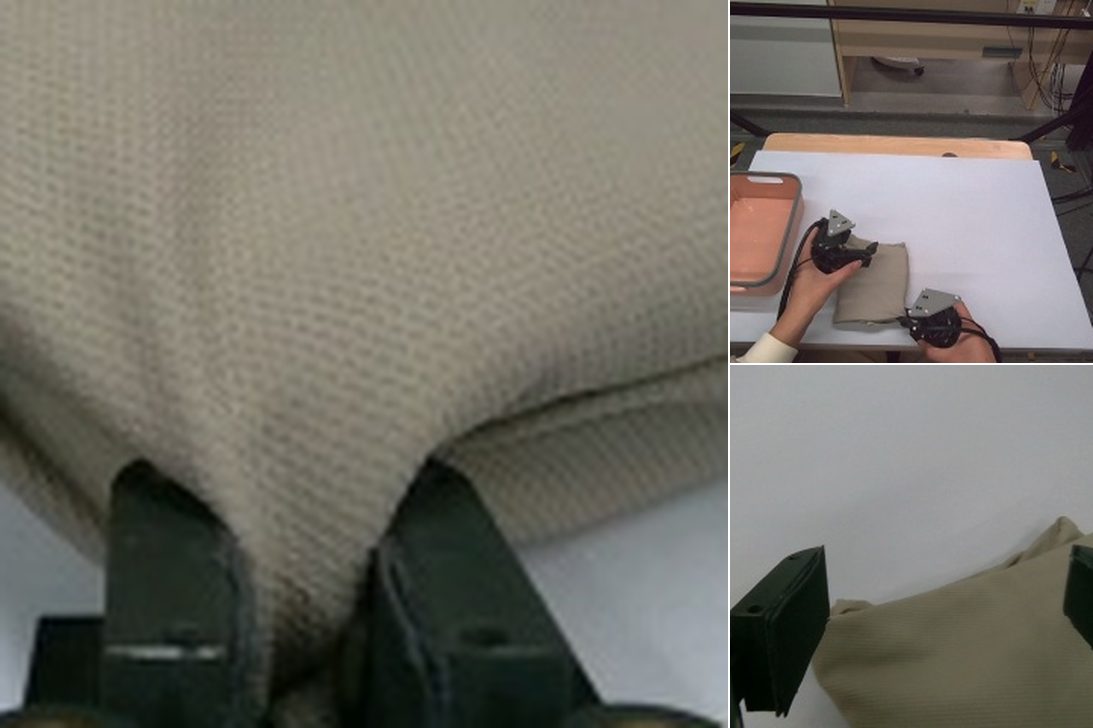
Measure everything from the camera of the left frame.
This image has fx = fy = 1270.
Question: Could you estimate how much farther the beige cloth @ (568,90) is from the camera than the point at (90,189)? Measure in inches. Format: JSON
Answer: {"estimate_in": 0.9}

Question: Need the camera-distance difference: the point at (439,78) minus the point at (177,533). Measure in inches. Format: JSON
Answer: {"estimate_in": 1.3}

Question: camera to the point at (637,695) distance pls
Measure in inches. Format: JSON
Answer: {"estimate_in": 4.8}

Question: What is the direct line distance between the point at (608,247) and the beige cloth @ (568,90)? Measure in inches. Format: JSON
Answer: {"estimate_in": 1.0}

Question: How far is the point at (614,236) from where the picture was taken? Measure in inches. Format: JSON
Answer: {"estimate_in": 4.1}

